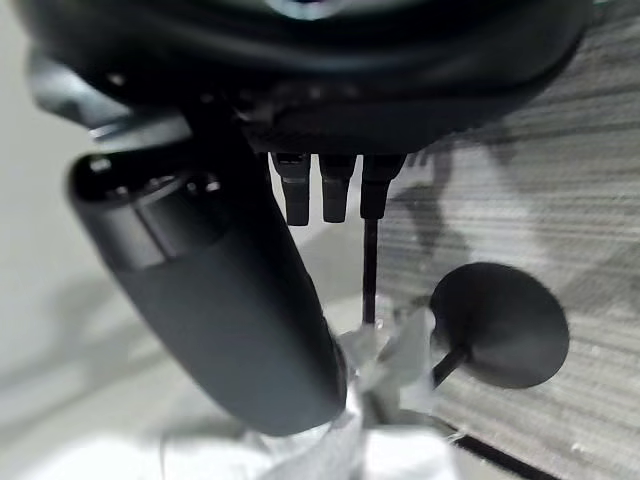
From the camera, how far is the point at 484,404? roughly 680 mm
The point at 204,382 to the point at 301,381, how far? roughly 27 mm
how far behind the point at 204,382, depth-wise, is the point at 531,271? roughly 504 mm
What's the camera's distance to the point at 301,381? roughly 87 mm
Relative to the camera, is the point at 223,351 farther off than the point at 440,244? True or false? false
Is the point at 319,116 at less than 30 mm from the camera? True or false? false
